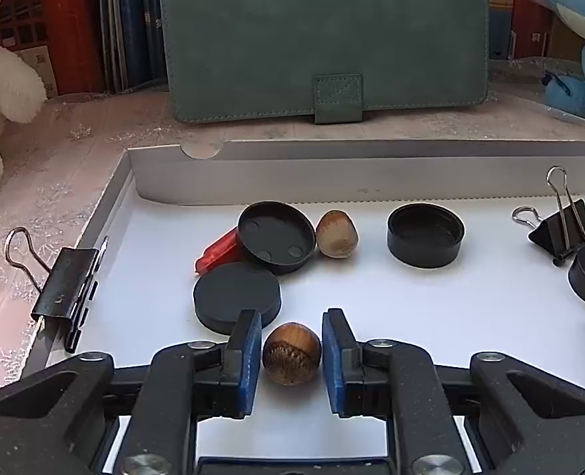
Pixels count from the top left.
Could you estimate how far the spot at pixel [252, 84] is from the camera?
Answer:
0.305 metres
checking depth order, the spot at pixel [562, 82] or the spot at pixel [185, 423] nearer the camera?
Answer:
The spot at pixel [185, 423]
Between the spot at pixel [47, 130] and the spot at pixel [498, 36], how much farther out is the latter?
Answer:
0.072 metres
